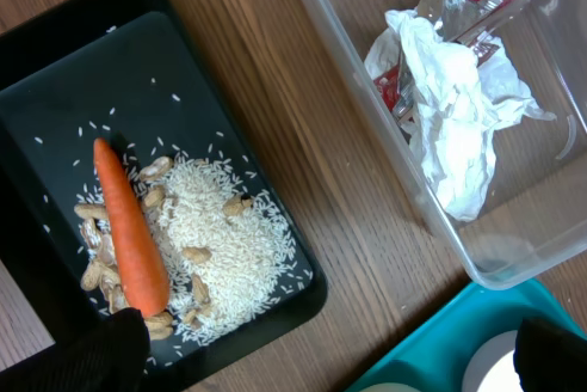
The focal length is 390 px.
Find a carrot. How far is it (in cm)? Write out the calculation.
Position in the image: (138, 258)
Endpoints: (112, 151), (153, 314)
Size in the image = √((153 − 112)² + (314 − 151)²) = 168 px
True size ≈ 12.4 cm
Distance = focal length × true size / size in the image = 390 × 12.4 / 168 = 28.8 cm
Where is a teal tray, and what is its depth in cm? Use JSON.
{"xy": [425, 363], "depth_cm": 32.8}
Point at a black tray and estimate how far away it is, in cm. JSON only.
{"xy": [41, 83], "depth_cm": 28.9}
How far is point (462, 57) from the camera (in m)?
0.234
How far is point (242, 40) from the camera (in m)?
0.300
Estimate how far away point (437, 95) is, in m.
0.238
